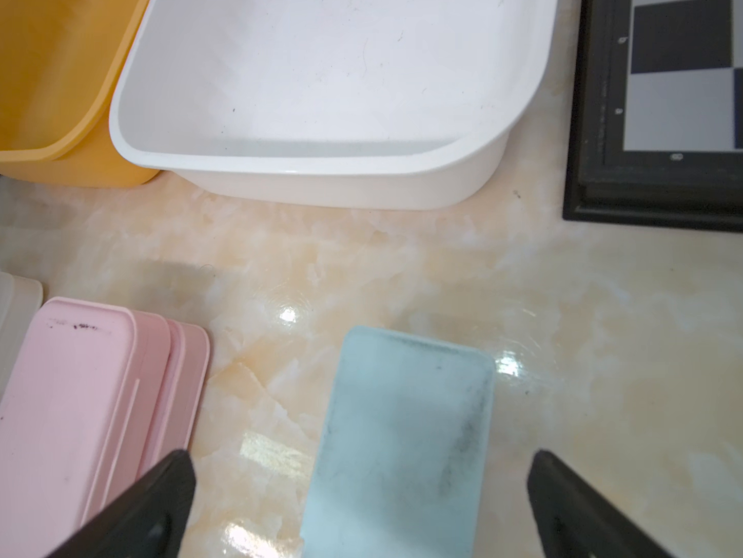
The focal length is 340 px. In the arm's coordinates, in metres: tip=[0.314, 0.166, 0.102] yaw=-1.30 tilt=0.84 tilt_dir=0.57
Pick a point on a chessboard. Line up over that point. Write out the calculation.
Chessboard: pixel (720, 121)
Going straight down, the gripper lands at: (397, 457)
Gap right in the picture ≈ 0.135 m
Gap up in the picture ≈ 0.121 m
Picture right, in the arm's axes = (cos(yaw), sin(yaw)) = (cos(-1.30), sin(-1.30)) = (0.267, -0.964)
Picture up, in the arm's axes = (-sin(yaw), cos(yaw)) = (0.964, 0.267)
Move = gap right × picture right + gap up × picture up = 0.135 × (0.267, -0.964) + 0.121 × (0.964, 0.267) = (0.153, -0.098) m
Goal = tip + move = (0.314, 0.166) + (0.153, -0.098) = (0.467, 0.068) m
Length of the move = √(0.153² + (-0.098)²) = 0.182 m
Already lined up (within 0.02 m)? 0.182 ≥ 0.02, so no
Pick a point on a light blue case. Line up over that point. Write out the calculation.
Light blue case: pixel (391, 508)
Going straight down, the gripper lands at: (397, 457)
Gap right in the picture ≈ -0.002 m
Gap up in the picture ≈ -0.016 m
Picture right, in the arm's axes = (cos(yaw), sin(yaw)) = (cos(-1.30), sin(-1.30)) = (0.267, -0.964)
Picture up, in the arm's axes = (-sin(yaw), cos(yaw)) = (0.964, 0.267)
Move = gap right × picture right + gap up × picture up = -0.002 × (0.267, -0.964) + (-0.016) × (0.964, 0.267) = (-0.016, -0.002) m
Goal = tip + move = (0.314, 0.166) + (-0.016, -0.002) = (0.298, 0.164) m
Length of the move = √((-0.016)² + (-0.002)²) = 0.016 m
Already lined up (within 0.02 m)? 0.016 < 0.02, so yes
